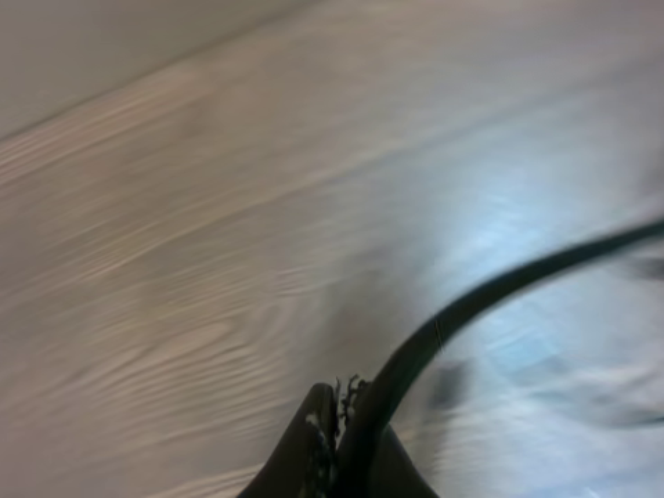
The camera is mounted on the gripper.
- range to point [91, 418]: 0.416 m
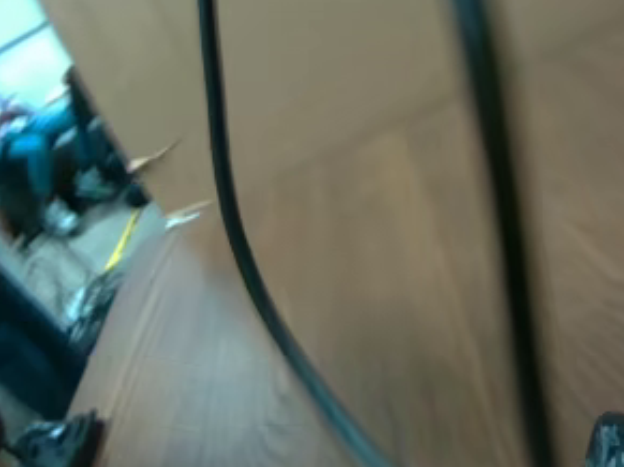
- range to point [39, 146]: 3.574 m
